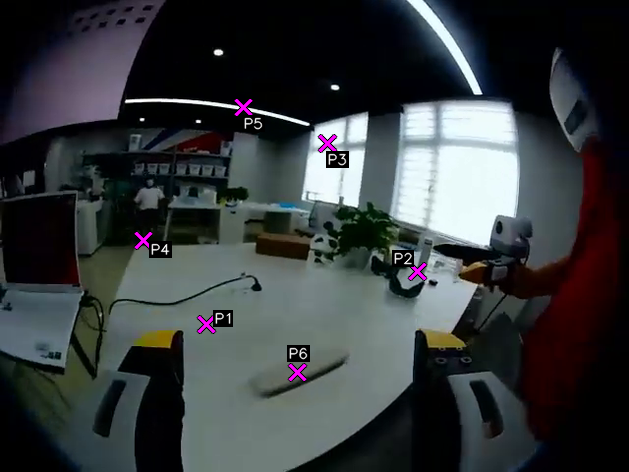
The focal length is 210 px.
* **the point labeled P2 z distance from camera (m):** 1.19
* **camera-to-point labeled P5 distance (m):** 3.59
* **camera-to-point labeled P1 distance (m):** 0.49
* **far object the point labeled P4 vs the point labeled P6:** point labeled P4
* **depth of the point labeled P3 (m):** 4.31
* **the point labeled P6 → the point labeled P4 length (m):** 4.20
